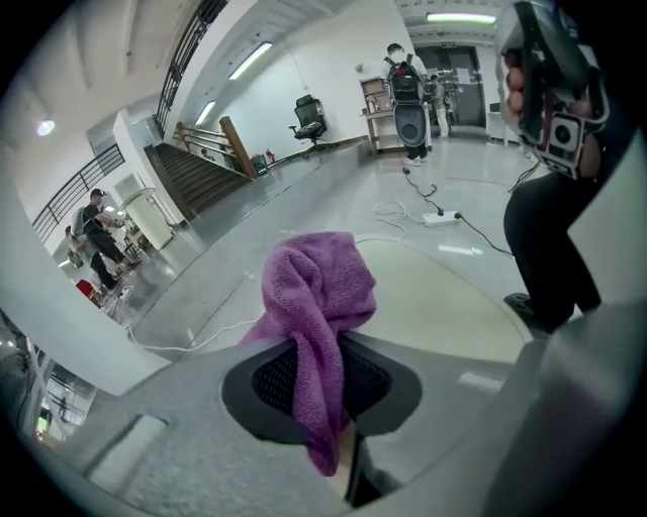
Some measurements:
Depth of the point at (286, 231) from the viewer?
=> 113cm
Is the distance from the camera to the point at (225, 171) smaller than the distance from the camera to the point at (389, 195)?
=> No
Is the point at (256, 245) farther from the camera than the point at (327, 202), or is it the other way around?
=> The point at (327, 202)
